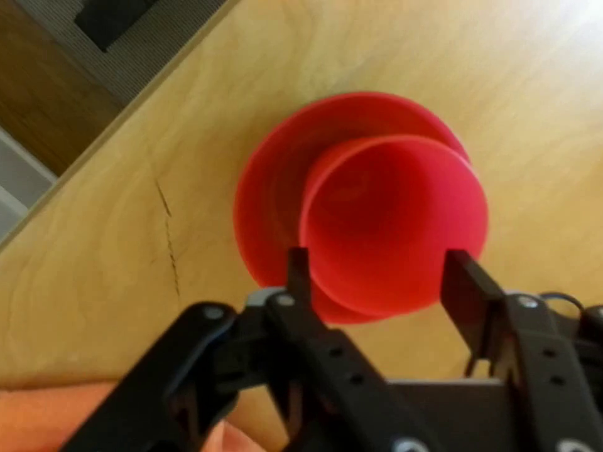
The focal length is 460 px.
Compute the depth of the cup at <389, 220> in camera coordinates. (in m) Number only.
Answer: 0.266
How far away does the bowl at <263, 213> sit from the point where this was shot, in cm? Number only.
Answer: 23.4
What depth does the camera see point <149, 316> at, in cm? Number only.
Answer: 28.7
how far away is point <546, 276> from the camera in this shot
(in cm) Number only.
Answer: 30.8
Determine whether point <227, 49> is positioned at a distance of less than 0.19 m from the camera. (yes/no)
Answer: no
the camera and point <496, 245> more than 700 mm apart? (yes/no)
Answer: no
